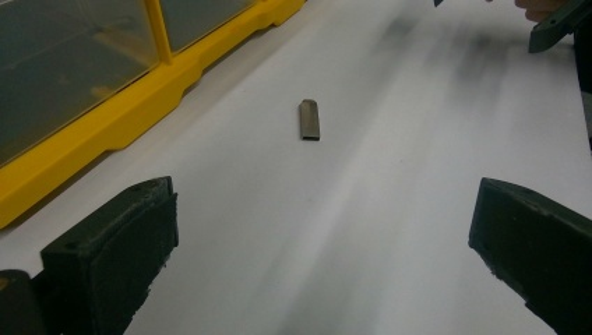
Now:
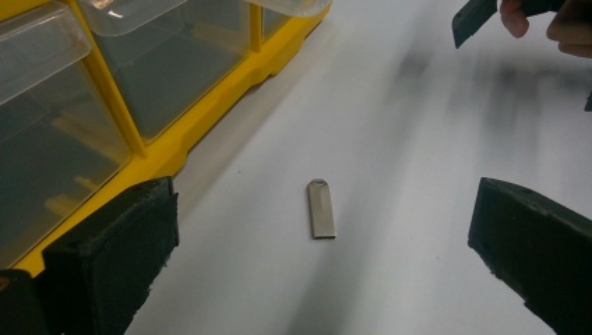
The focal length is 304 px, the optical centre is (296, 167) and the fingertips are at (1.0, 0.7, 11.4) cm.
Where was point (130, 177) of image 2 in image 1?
[157, 78]
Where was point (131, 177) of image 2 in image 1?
[158, 78]
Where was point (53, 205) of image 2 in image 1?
[96, 91]
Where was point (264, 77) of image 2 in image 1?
[268, 24]
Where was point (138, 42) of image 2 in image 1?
out of view
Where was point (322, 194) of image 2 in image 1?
[312, 109]
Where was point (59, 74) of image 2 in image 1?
out of view
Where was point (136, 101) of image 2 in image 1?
[169, 13]
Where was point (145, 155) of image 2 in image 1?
[171, 63]
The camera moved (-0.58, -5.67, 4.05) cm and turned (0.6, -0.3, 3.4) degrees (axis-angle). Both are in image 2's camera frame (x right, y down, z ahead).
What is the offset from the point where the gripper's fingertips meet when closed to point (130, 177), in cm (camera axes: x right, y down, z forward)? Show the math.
Same point in image 1: (157, 78)
Lens distortion: small
With the camera's turn undone = (157, 78) rotated by (-0.6, 0.3, -3.4) degrees = (154, 90)
Shift in y = 90 - 177 = -87 px
Pixels from centre = 90 - 167 = -77 px
Depth = (focal length * move down - pixels from centre * move ahead) / shift = (304 * (-5.67) - (-77) * 4.05) / (-87) = (-1723.68 - (-311.85)) / (-87) = -1411.83 / (-87) = 16.2 cm
Right of the camera = (x - centre x) * depth / focal length = (130 - 296) * 16.2 / 304 = -8.8 cm
Down from the camera = (y - centre y) * depth / focal length = (177 - 167) * 16.2 / 304 = 0.5 cm
From the fingertips = (right, down, depth) - fingertips = (-8.8, 0.5, 16.2) - (1.0, 0.7, 11.4) = (-9.8, -0.2, 4.8) cm
Would closing now pinch that exact spot? no
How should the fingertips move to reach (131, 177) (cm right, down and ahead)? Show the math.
Same point in image 1: (158, 78)
Lens distortion: small
With the camera's turn undone = (158, 78) rotated by (-0.6, 0.3, -3.4) degrees = (155, 90)
Shift in y = 90 - 177 = -87 px
Pixels from centre = 90 - 167 = -77 px
Depth = (focal length * move down - pixels from centre * move ahead) / shift = (304 * (-5.67) - (-77) * 4.05) / (-87) = (-1723.68 - (-311.85)) / (-87) = -1411.83 / (-87) = 16.2 cm
Right of the camera = (x - centre x) * depth / focal length = (131 - 296) * 16.2 / 304 = -8.8 cm
Down from the camera = (y - centre y) * depth / focal length = (177 - 167) * 16.2 / 304 = 0.5 cm
From the fingertips = (right, down, depth) - fingertips = (-8.8, 0.5, 16.2) - (1.0, 0.7, 11.4) = (-9.8, -0.2, 4.8) cm
Would closing now pinch that exact spot? no
